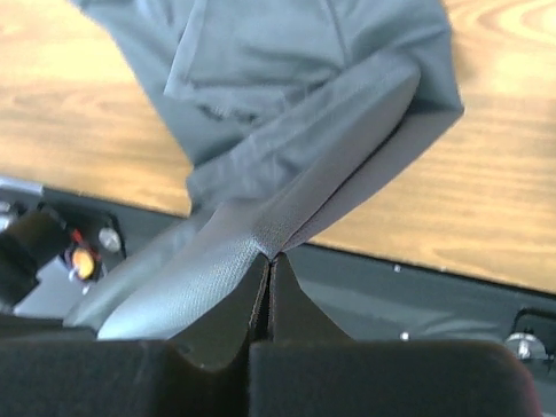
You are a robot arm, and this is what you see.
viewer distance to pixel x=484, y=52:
0.25 m
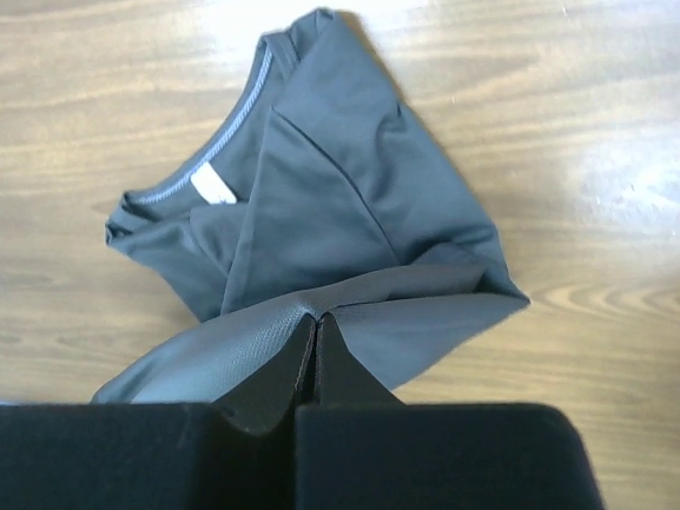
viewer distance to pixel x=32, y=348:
0.48 m
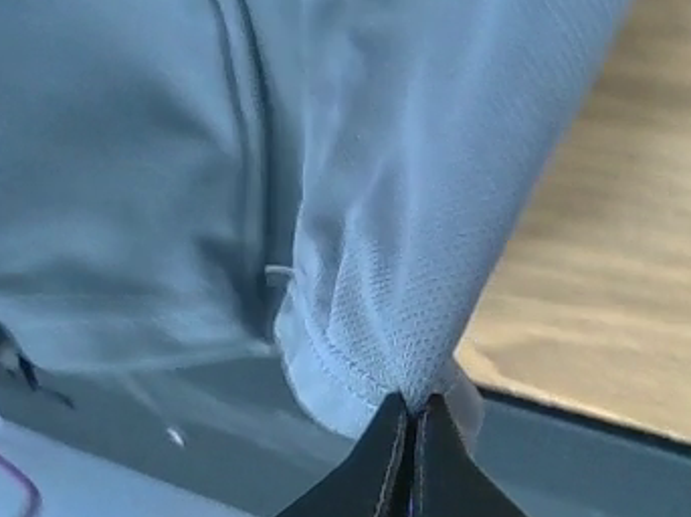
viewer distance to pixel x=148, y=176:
0.23 m
